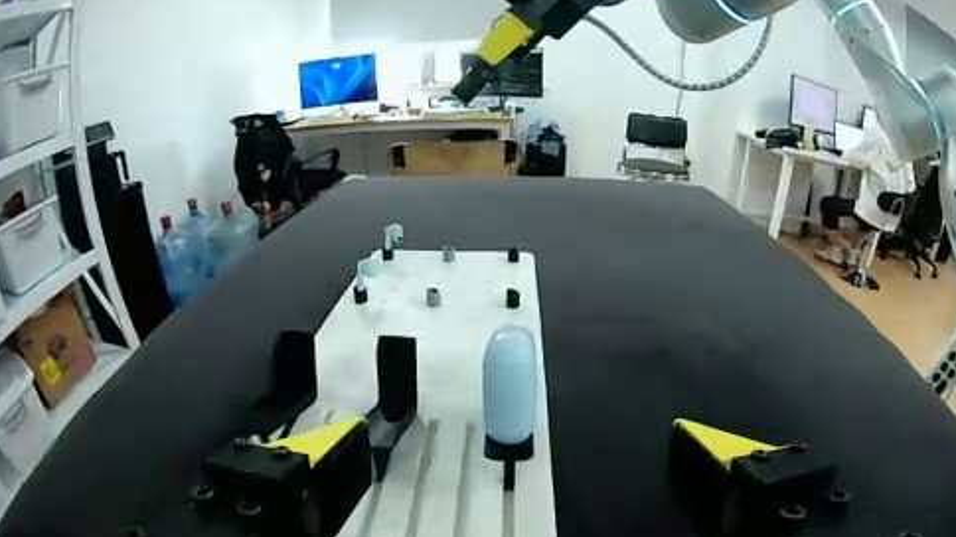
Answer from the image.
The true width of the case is two centimetres.
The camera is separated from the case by seventeen centimetres.
